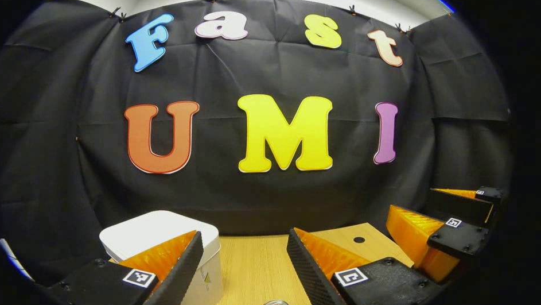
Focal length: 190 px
The white desktop garbage bin at 159,232 and pixel 247,170: which one is nearer to the camera? Reply in plain English.
The white desktop garbage bin at 159,232 is nearer the lens.

Now find how far pixel 121,65 is from the white desktop garbage bin at 159,232. Reply in plain English.
About 782 mm, straight-line.

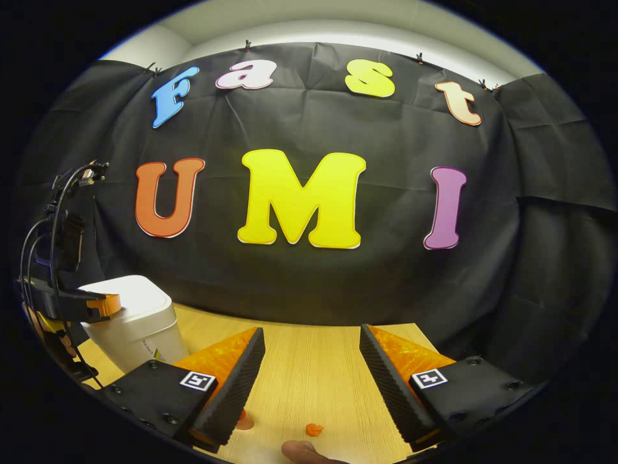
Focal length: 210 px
Now find how far pixel 265,116 is from pixel 465,350. Reply in plain English.
About 1391 mm, straight-line.

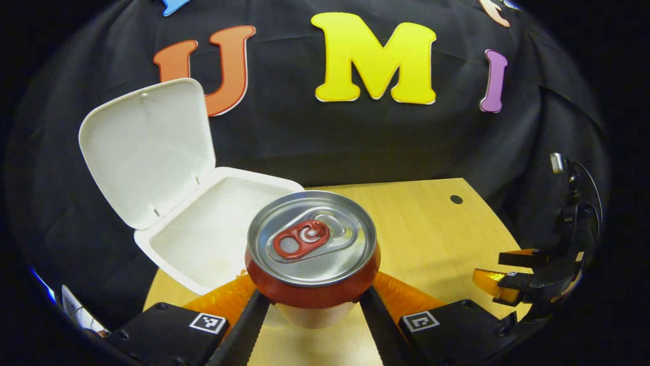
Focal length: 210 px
Now find how far pixel 330,188 is from the pop can at 312,248. Reply in plain English.
About 583 mm, straight-line.

